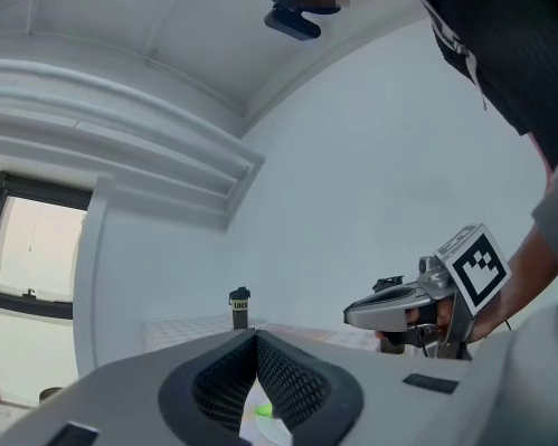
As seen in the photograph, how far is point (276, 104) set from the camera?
1330mm

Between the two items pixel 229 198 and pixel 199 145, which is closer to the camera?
pixel 199 145

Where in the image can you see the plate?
(277, 430)

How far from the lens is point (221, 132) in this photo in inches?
38.52

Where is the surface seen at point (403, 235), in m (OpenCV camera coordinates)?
(0.480, 0.037, 0.585)

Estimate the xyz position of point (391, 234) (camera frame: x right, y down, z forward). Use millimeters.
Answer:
(447, 36, 613)

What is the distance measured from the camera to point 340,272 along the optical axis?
716 mm

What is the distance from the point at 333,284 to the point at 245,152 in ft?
3.308

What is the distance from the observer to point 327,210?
832mm

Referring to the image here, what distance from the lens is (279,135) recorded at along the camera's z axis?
1.205 m

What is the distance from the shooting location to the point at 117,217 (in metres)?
0.806

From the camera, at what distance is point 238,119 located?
1864mm

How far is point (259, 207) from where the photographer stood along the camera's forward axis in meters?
1.175

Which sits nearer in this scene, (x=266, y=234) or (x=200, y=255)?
(x=266, y=234)

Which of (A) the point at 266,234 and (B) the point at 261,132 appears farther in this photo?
(B) the point at 261,132

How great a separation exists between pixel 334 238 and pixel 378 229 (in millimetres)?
196

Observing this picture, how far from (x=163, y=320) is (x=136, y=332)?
190 millimetres

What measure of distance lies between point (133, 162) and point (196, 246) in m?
0.800
